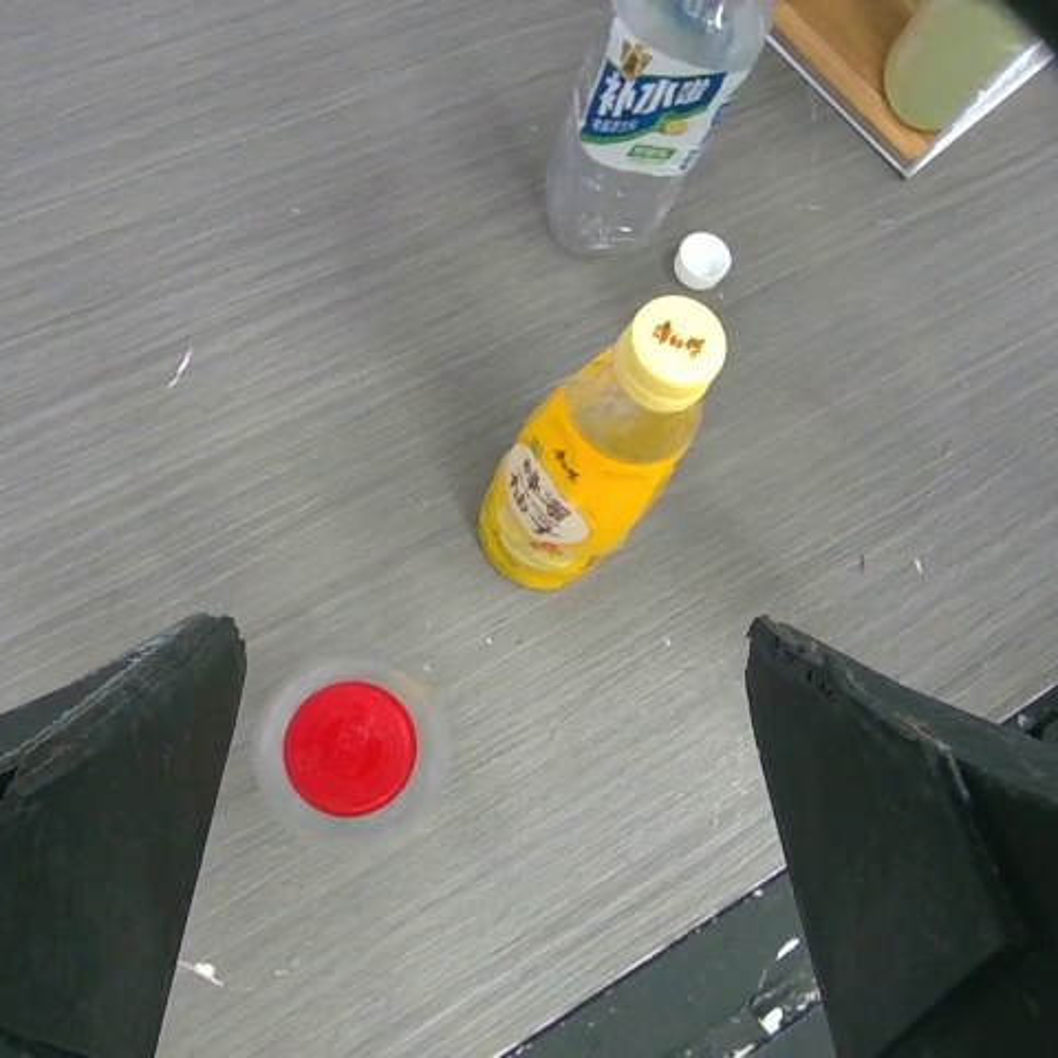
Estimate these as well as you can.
For the red cap at (x=351, y=737), the width is 5.6 centimetres.
The span of the white cap at (x=704, y=258) from edge to edge is 3.5 centimetres.
The scene depth at the yellow bottle at (x=591, y=461) is 29.8 centimetres.
In camera coordinates, the white cap at (x=704, y=258) has a depth of 50.6 centimetres.
The z-distance from the camera to the red cap at (x=351, y=737) is 36.9 centimetres.
